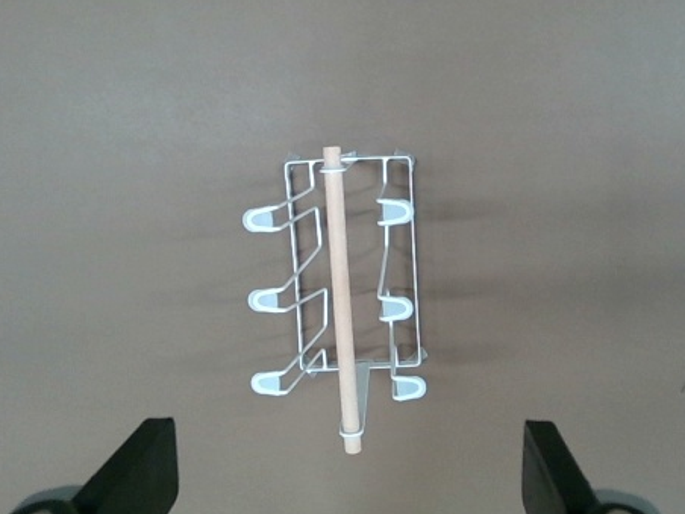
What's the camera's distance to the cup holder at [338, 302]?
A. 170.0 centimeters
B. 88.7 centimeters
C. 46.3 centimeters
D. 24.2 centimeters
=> C
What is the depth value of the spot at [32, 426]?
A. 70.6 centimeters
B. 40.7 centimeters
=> A
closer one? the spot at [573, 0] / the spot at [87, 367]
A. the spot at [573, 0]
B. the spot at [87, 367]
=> A
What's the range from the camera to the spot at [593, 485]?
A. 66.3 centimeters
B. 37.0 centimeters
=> A
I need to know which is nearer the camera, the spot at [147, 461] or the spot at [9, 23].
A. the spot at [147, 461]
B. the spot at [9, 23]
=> A
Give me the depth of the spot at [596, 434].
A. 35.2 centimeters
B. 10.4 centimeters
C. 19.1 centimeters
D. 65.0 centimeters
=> D
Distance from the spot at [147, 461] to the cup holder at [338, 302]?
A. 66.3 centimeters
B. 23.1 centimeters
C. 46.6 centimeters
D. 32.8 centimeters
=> D
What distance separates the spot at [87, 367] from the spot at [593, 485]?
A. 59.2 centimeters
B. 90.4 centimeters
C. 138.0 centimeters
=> A
